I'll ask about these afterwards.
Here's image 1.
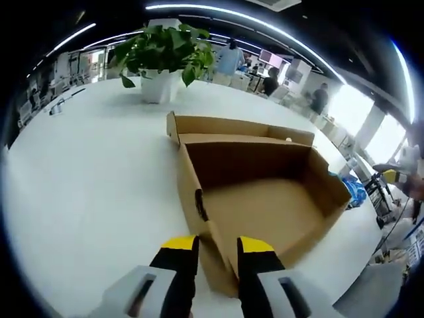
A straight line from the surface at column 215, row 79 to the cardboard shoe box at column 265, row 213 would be 2652 mm long.
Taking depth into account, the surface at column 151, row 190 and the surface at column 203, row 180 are 82 mm apart.
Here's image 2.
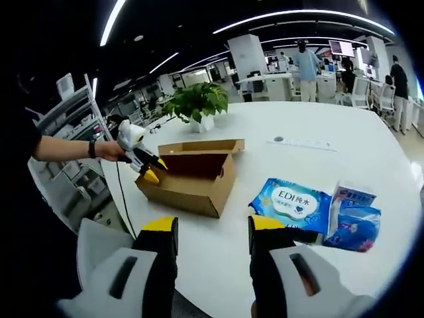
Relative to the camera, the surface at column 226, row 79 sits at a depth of 5317 mm.
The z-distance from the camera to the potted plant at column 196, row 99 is 683 mm.
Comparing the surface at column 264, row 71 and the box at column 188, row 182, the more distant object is the surface at column 264, row 71.
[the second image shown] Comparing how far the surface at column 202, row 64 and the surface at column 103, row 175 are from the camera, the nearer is the surface at column 103, row 175.
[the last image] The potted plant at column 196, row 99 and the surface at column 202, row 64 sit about 5935 mm from each other.
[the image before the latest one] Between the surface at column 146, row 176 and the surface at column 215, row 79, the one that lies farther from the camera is the surface at column 215, row 79.
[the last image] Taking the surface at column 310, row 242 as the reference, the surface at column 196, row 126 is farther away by 616 mm.
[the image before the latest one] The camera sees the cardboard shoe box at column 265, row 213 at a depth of 205 mm.
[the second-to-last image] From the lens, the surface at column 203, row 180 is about 199 mm away.
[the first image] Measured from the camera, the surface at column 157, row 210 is 177 mm away.
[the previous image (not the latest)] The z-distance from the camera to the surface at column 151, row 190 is 196 mm.
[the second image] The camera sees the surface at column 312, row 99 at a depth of 1879 mm.
